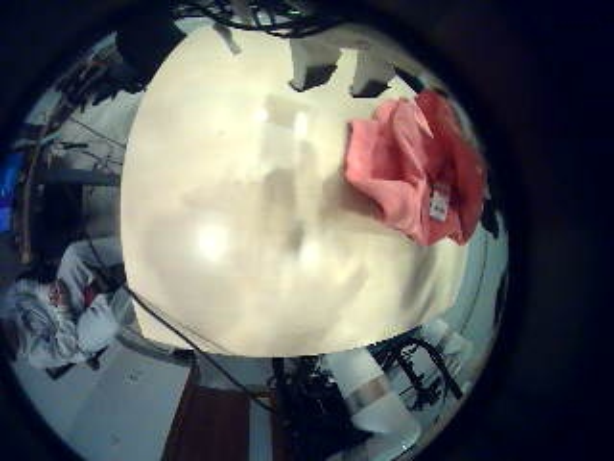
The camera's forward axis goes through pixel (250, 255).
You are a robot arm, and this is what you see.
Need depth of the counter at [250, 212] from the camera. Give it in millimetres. 153
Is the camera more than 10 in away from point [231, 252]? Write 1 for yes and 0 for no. 0
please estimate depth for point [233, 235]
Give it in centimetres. 16.0
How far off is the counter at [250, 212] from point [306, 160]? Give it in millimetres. 88
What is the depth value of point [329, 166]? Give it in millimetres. 137
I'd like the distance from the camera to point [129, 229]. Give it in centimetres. 15.8
